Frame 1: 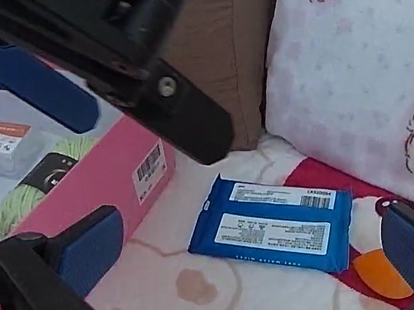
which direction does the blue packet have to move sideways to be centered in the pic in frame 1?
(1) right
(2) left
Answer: (2)
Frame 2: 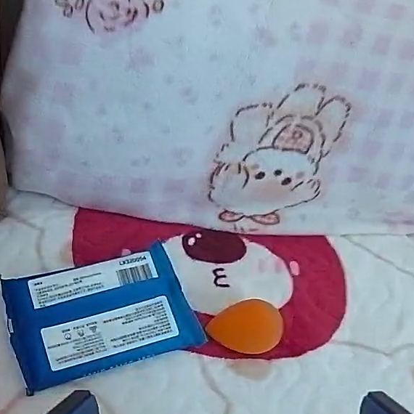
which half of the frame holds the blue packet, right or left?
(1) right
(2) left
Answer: (2)
